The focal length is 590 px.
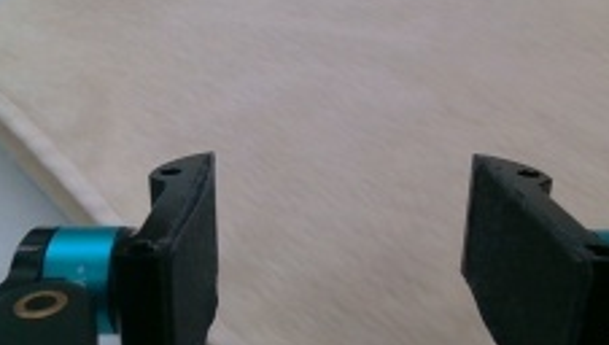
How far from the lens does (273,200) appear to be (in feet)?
0.598

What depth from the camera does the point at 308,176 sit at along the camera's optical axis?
0.614 feet

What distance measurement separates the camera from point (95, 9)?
0.782 ft

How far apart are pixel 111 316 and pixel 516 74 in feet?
0.574

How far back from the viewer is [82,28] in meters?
0.232

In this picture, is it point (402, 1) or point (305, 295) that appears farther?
point (402, 1)

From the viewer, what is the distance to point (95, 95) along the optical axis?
8.32 inches

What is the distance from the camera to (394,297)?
0.534ft

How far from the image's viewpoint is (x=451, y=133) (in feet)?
0.641

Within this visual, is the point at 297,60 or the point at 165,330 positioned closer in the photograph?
the point at 165,330

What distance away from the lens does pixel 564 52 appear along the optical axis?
21.5 centimetres

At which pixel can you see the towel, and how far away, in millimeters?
(524, 12), 229 millimeters

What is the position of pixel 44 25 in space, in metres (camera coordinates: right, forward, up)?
(-0.105, 0.232, 0.059)

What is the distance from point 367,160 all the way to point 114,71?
10.2cm

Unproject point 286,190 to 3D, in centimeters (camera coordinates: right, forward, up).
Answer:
(-0.6, 18.4, -0.6)

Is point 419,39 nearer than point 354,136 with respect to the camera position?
No

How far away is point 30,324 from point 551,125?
0.176 meters
